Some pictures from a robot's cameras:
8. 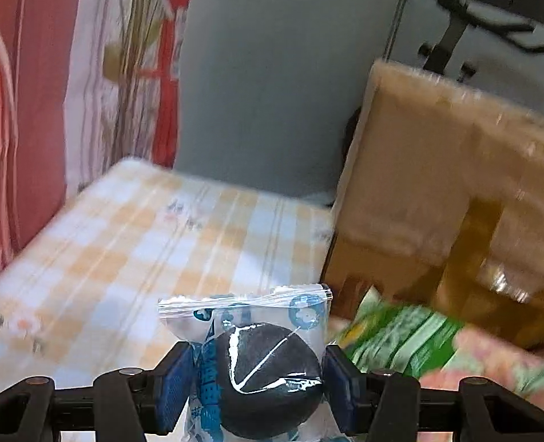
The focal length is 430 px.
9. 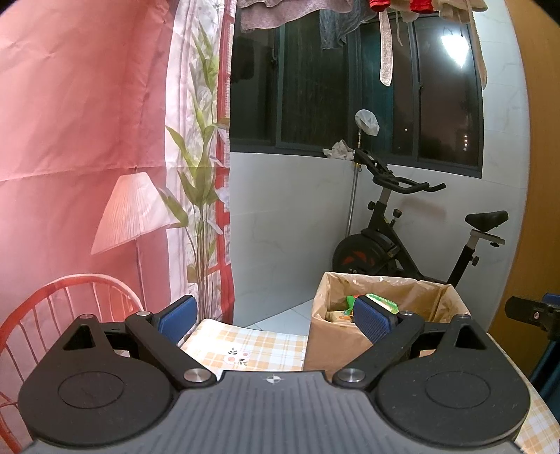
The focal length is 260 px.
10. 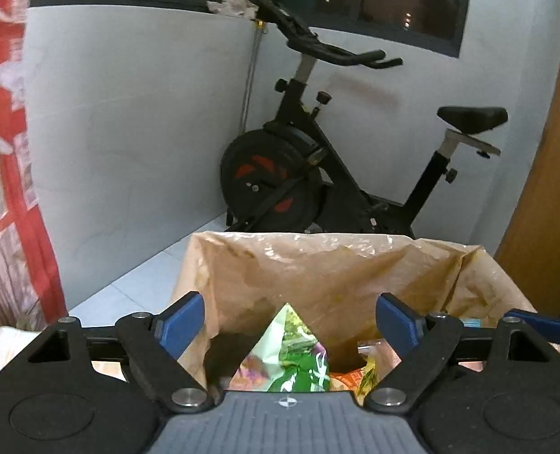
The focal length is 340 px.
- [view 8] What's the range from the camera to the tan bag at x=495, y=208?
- Its depth is about 30.3 cm.
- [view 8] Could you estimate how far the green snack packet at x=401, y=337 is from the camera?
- I'd say 25.0 cm.
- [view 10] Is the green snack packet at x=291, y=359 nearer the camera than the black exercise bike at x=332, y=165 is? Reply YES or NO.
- YES
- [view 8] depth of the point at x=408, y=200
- Roughly 32.3 cm from the viewpoint.
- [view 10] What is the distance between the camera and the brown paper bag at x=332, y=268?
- 30.5 cm.
